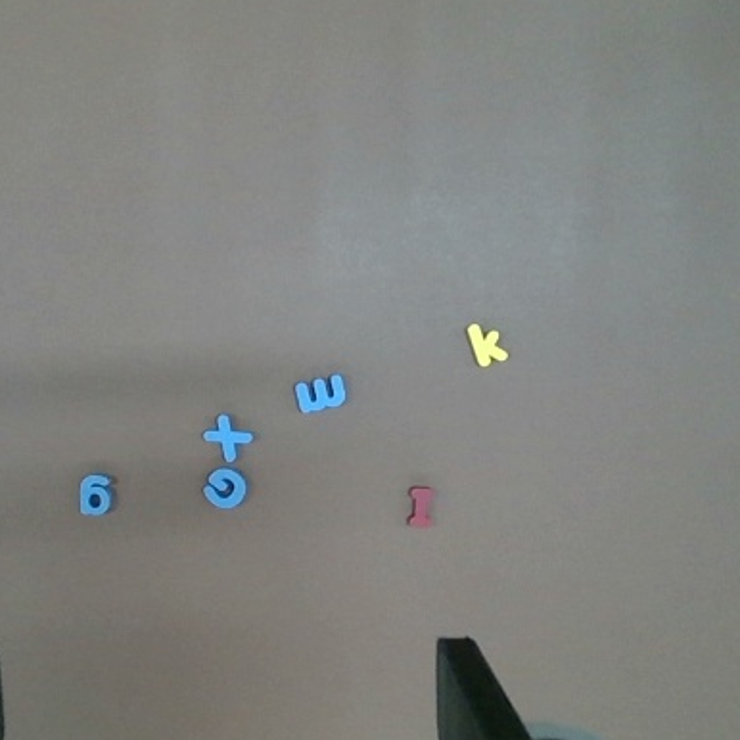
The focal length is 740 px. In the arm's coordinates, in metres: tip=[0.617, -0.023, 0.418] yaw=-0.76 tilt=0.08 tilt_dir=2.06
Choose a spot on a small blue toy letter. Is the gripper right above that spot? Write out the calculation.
Small blue toy letter: pixel (317, 395)
Spot straight below the gripper: (291, 408)
Offset right in the image ≈ 0.020 m
Offset up in the image ≈ 0.009 m
Image right, in the arm's axes = (cos(yaw), sin(yaw)) = (cos(-0.76), sin(-0.76)) = (0.725, -0.689)
Image up, in the arm's axes = (-sin(yaw), cos(yaw)) = (0.689, 0.725)
Move = offset right × image right + offset up × image up = 0.020 × (0.725, -0.689) + 0.009 × (0.689, 0.725) = (0.021, -0.007) m
Target = tip + move = (0.617, -0.023) + (0.021, -0.007) = (0.638, -0.030) m
Distance to move = √(0.021² + (-0.007)²) = 0.022 m
Lined up (within 0.02 m)? 0.022 ≥ 0.02, so no
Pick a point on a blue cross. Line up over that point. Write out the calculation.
Blue cross: pixel (223, 436)
Spot straight below the gripper: (291, 408)
Offset right in the image ≈ -0.053 m
Offset up in the image ≈ -0.021 m
Image right, in the arm's axes = (cos(yaw), sin(yaw)) = (cos(-0.76), sin(-0.76)) = (0.725, -0.689)
Image up, in the arm's axes = (-sin(yaw), cos(yaw)) = (0.689, 0.725)
Move = offset right × image right + offset up × image up = -0.053 × (0.725, -0.689) + (-0.021) × (0.689, 0.725) = (-0.053, 0.021) m
Target = tip + move = (0.617, -0.023) + (-0.053, 0.021) = (0.564, -0.002) m
Distance to move = √((-0.053)² + 0.021²) = 0.057 m
Lined up to begin with (within 0.02 m)? 0.057 ≥ 0.02, so no
